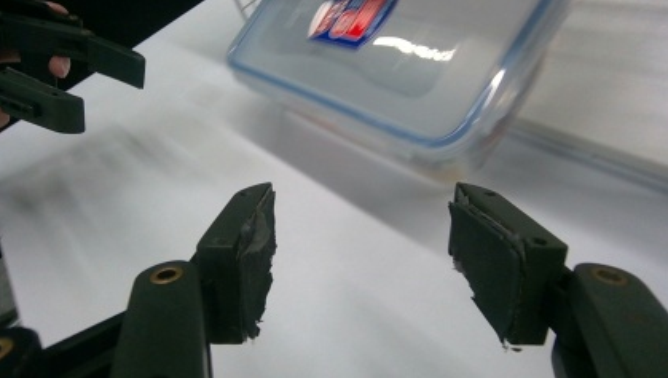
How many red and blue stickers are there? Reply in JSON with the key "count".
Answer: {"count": 1}
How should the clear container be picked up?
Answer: Grip it gently but firmly by its sides, keeping it level so it doesn't slip.
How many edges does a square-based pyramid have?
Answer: Eight edges
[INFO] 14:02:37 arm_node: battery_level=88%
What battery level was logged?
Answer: The logged battery level was 88%.
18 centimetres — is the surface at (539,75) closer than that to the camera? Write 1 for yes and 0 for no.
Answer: 0
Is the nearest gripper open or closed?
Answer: It's open
